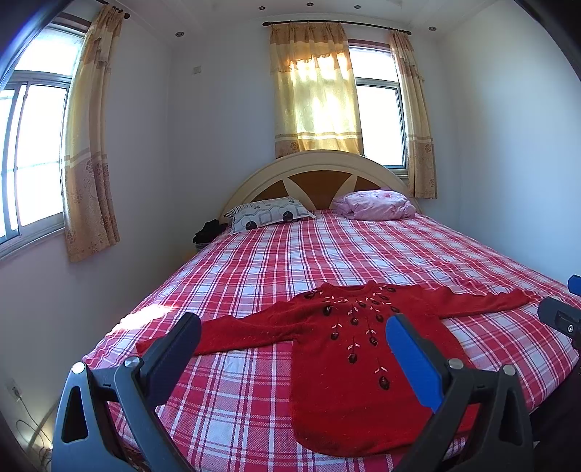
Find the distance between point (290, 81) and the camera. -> The camera is 5.4 ft from point (290, 81).
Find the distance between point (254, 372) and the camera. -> The camera is 1.3 ft from point (254, 372).
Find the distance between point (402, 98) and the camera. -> The camera is 5.3 ft from point (402, 98).
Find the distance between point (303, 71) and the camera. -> The camera is 5.3 ft from point (303, 71).
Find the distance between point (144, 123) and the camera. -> The camera is 4.6 ft from point (144, 123).
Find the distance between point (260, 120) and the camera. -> The camera is 6.0 ft from point (260, 120).
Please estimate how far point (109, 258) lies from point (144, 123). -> About 3.9 ft apart.
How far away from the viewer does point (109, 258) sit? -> Around 3.7 ft.
